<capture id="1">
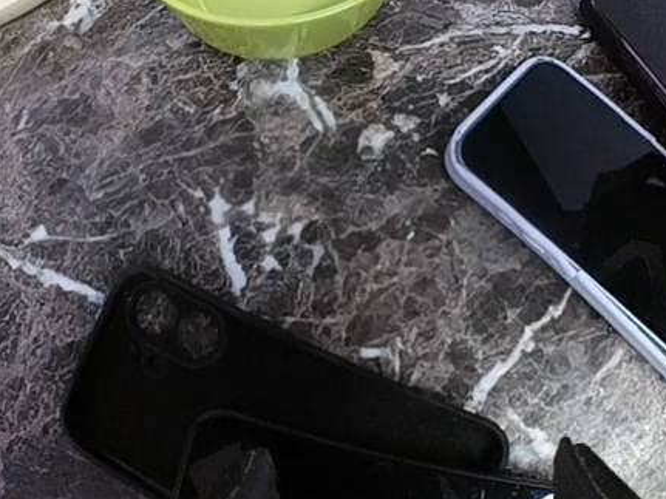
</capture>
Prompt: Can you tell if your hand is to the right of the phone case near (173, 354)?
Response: Yes

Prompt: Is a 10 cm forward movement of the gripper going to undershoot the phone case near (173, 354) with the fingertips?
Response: No

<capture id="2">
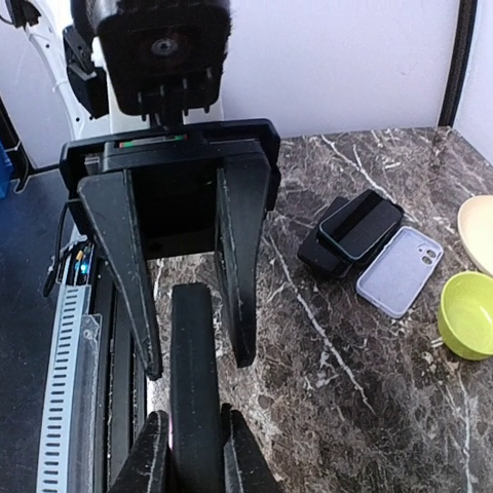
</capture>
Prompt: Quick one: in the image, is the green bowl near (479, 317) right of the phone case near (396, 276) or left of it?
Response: Right

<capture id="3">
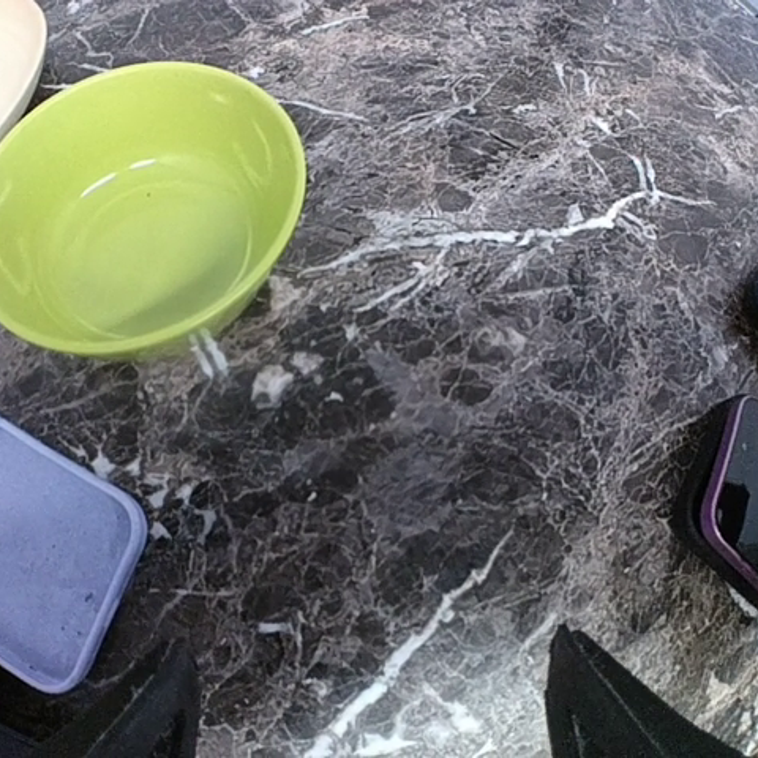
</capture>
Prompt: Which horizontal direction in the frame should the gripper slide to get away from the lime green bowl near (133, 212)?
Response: Right

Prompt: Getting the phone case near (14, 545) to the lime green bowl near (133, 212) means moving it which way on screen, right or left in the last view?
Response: Right

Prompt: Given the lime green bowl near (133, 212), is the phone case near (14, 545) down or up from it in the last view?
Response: Down

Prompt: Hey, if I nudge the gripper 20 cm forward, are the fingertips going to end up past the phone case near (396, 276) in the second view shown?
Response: No

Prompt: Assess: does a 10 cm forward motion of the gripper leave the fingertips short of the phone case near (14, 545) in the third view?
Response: No

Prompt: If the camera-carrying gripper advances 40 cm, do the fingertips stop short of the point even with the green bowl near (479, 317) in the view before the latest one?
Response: No

